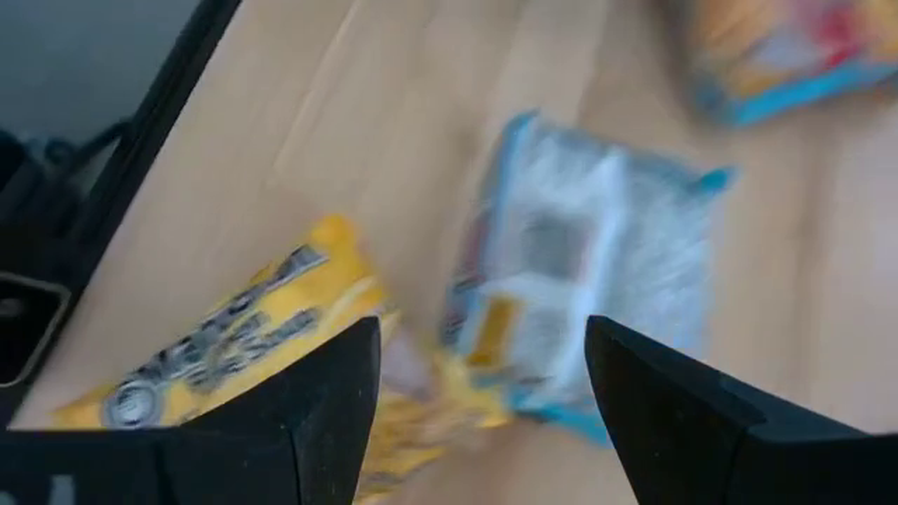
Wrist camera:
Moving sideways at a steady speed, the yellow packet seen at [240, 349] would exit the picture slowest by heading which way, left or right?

right

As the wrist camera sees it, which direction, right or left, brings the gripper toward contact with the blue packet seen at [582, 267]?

right

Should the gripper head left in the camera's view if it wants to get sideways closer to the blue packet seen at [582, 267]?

no

